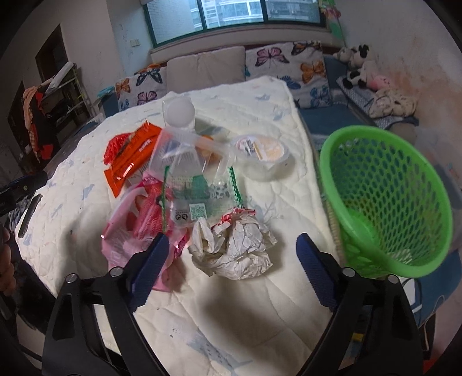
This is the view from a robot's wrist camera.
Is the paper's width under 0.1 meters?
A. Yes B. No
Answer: A
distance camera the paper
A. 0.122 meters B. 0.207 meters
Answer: A
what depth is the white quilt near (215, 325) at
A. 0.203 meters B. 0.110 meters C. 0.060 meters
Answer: B
